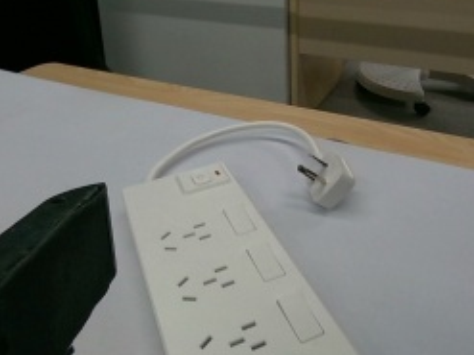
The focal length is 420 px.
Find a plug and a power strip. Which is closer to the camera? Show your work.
Plug: at (332, 181), depth ≈ 31.4 cm
Power strip: at (256, 342), depth ≈ 20.7 cm
Comparison: 20.7 < 31.4
Answer: power strip
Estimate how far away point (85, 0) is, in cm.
125.4
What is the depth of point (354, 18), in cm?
137.1
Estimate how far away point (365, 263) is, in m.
0.280
